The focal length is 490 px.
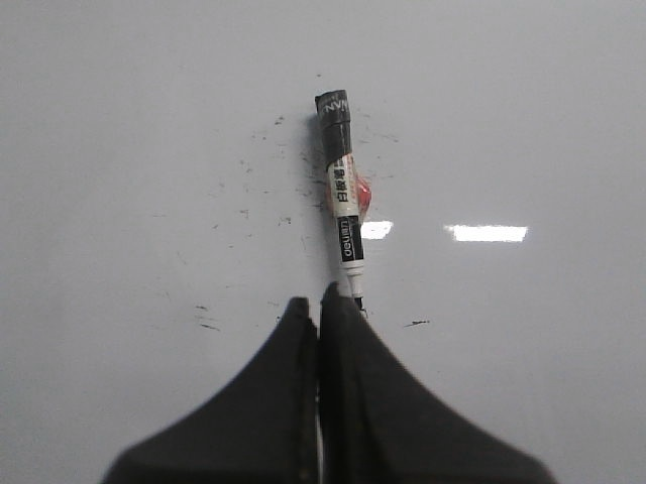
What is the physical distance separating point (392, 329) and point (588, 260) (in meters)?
0.137

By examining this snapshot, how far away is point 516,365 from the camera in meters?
0.321

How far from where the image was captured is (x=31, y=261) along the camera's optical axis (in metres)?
0.325

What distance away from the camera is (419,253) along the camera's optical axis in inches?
12.80

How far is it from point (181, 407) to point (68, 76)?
0.232 meters

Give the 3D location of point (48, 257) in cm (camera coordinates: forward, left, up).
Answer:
(32.5, 17.9, -2.5)

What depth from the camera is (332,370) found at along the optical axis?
0.332 ft

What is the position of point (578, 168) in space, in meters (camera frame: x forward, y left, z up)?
(0.331, -0.169, 0.034)

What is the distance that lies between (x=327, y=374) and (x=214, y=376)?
0.768 feet

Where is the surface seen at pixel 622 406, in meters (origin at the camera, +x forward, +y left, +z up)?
(0.319, -0.191, -0.120)

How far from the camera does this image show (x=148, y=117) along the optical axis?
33.2 centimetres

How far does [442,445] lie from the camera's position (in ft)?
0.202

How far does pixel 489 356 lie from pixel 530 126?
15.4cm

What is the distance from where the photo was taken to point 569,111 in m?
0.334

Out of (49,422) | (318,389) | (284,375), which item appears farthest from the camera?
(49,422)

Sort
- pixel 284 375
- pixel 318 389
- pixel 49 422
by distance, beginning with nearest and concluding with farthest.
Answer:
1. pixel 284 375
2. pixel 318 389
3. pixel 49 422

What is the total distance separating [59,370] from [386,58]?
0.966 ft

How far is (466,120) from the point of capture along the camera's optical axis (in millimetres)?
332

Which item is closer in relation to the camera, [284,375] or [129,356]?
[284,375]

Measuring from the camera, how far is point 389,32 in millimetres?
334

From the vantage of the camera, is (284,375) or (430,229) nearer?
(284,375)

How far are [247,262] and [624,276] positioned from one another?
0.246 meters

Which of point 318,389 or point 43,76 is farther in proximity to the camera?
point 43,76
